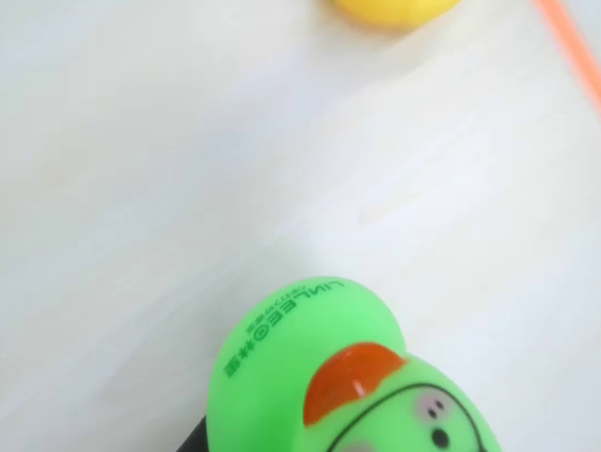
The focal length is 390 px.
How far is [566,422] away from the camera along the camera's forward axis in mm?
157

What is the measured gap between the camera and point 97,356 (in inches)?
5.49

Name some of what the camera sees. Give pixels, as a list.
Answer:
- green duck [366,420]

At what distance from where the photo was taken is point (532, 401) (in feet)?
0.519

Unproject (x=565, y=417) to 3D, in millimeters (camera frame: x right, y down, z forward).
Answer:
(108, 78, 158)

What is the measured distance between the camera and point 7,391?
131mm

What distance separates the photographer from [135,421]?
5.26 inches

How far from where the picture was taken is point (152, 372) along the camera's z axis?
140 millimetres

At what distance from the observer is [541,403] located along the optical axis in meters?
0.158

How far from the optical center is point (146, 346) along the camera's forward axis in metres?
0.143

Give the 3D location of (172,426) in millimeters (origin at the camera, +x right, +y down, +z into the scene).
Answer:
(-47, 74, 135)
